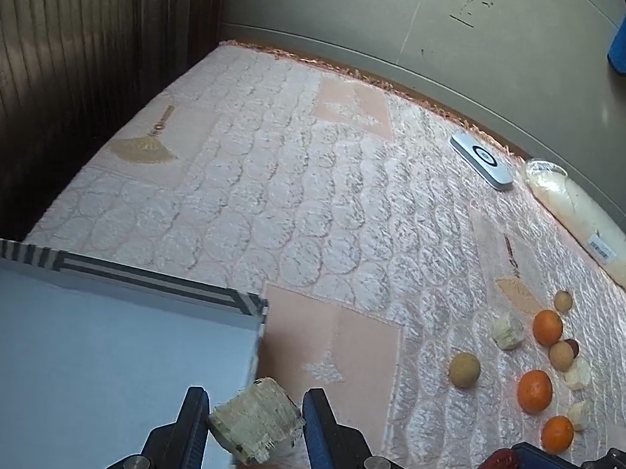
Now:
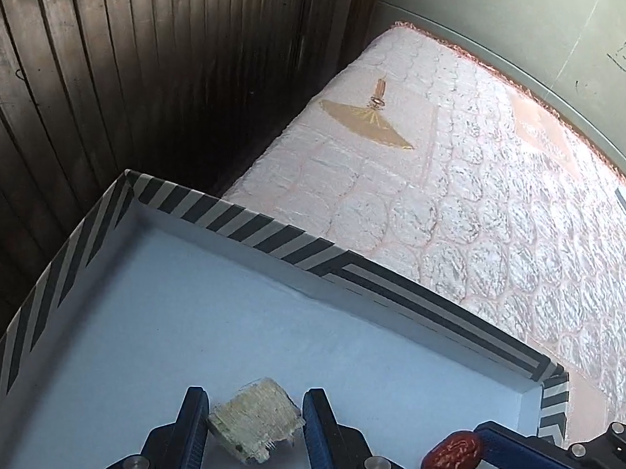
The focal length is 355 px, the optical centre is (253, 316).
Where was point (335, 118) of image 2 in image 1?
[115, 153]
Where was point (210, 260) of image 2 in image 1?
[11, 277]
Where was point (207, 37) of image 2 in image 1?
[37, 107]
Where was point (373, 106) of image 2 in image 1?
[152, 133]
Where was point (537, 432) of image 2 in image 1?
[251, 357]
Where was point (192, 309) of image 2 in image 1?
[0, 308]
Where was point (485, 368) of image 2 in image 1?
[200, 314]
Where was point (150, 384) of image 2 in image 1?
out of view
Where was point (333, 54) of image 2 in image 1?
hidden
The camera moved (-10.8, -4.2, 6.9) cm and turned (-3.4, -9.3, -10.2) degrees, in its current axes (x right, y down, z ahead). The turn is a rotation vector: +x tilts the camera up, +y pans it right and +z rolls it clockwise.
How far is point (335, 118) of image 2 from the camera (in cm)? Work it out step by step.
In image 1: (115, 153)
Lens distortion: too large to triangulate
Depth ≈ 21.8 cm
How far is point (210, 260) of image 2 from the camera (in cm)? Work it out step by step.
In image 1: (11, 277)
Lens distortion: too large to triangulate
Depth ≈ 16.1 cm
